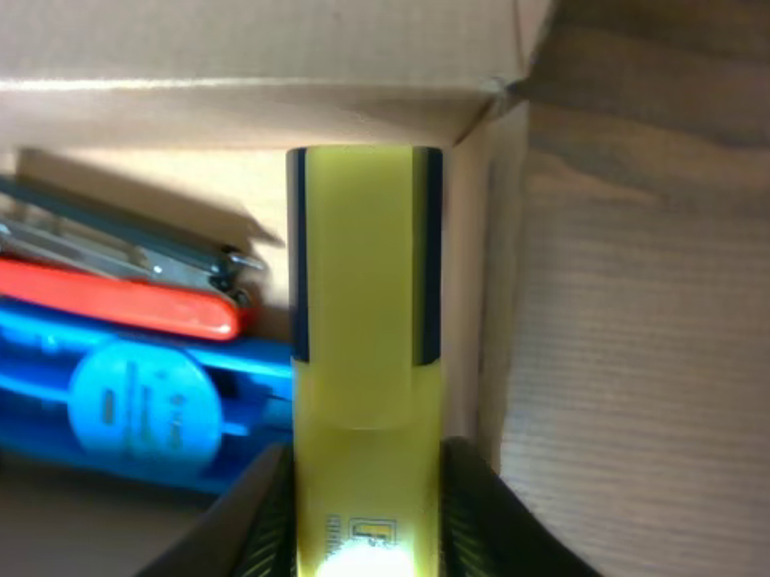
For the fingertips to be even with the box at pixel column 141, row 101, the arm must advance 1.2 inches.
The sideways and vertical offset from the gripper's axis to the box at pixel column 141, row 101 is 1.7 inches to the left and 2.4 inches up.
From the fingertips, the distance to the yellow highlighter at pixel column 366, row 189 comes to 2.1 inches.
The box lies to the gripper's left.
